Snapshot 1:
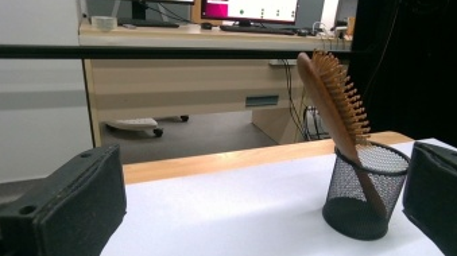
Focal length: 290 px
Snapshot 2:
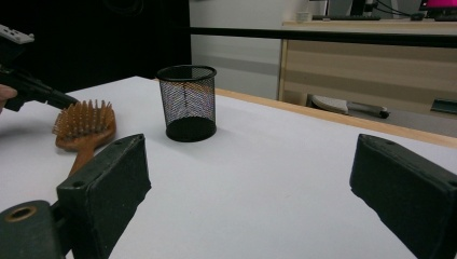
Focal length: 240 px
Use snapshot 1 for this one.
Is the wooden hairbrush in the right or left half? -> right
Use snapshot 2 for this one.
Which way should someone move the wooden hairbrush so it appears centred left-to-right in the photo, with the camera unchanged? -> right
